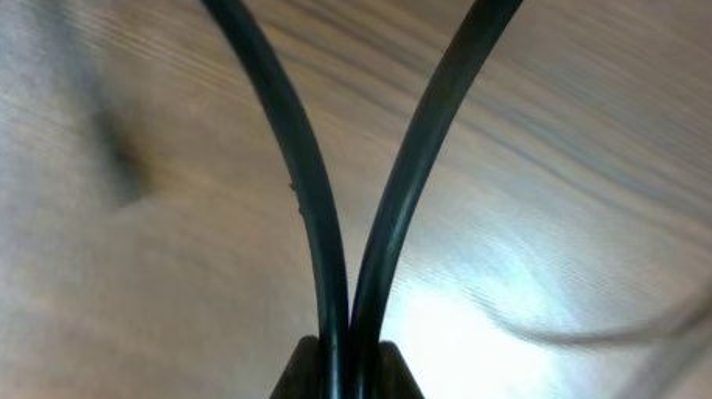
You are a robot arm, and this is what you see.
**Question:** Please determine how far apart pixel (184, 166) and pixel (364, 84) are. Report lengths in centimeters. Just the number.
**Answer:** 8.7

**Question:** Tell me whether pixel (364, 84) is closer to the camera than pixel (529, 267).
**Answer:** yes

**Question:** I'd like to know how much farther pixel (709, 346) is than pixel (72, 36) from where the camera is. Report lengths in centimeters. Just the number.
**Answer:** 5.4

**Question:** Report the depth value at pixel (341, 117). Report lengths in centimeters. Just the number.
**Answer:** 20.7

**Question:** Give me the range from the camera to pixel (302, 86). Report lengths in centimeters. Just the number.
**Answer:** 20.2

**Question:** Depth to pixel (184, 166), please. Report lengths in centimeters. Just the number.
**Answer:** 22.0

